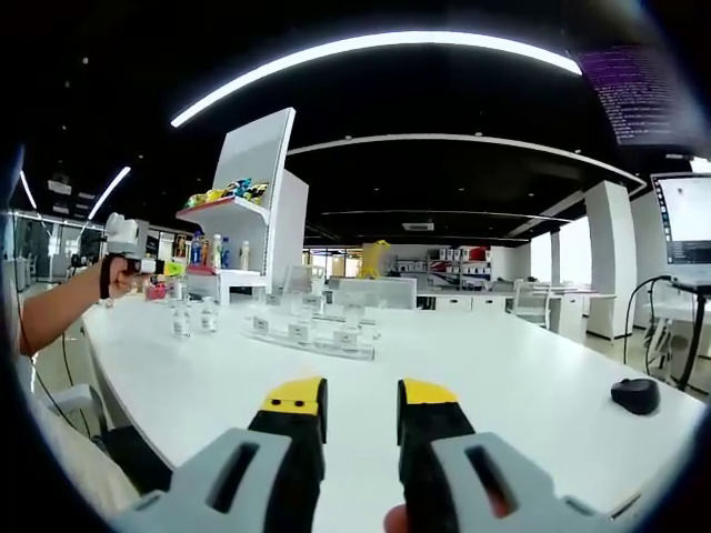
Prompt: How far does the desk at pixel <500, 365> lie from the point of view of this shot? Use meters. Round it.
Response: 0.38

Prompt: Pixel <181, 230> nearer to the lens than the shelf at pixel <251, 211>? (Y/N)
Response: N.

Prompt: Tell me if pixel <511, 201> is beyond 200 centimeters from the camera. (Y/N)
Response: Y.

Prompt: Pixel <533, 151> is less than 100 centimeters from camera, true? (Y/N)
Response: N.

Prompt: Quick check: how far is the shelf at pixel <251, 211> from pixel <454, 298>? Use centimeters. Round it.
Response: 213

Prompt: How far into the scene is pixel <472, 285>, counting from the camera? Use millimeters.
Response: 5356

